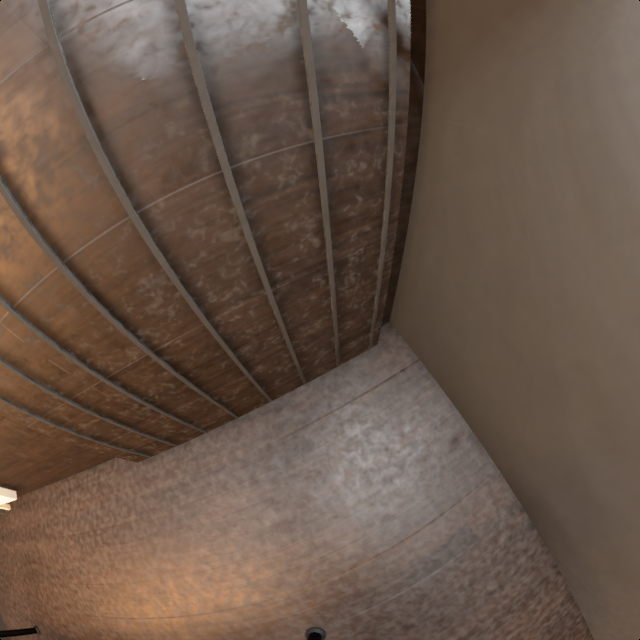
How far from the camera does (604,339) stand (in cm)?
41.4

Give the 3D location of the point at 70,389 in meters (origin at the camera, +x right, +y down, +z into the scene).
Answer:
(-0.830, 0.231, 0.615)

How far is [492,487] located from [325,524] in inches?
34.42

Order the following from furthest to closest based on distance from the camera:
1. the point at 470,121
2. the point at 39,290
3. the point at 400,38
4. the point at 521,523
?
the point at 521,523, the point at 470,121, the point at 39,290, the point at 400,38

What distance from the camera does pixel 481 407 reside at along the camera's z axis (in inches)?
42.02

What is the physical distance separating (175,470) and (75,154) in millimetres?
1529

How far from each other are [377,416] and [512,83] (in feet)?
4.733

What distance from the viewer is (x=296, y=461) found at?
4.055 feet

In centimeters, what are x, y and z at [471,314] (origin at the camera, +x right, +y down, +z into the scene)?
(56.9, -2.1, 91.6)

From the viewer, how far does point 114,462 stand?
1229mm

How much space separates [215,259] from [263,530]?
1255 millimetres

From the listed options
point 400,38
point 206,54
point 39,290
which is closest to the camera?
point 206,54

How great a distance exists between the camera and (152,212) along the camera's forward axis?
448 millimetres

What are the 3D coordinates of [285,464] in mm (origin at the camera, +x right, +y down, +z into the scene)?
(-173, 726, 1230)

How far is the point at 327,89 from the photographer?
418 millimetres

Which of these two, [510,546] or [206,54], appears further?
[510,546]

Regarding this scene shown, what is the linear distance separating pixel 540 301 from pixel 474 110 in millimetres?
553

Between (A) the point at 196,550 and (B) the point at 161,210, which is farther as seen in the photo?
(A) the point at 196,550

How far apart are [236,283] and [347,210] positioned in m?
0.364

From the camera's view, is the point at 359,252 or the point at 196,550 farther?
the point at 196,550

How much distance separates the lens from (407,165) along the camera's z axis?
0.782m

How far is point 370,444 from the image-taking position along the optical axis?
1.252 meters

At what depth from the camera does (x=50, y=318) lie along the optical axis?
17.28 inches
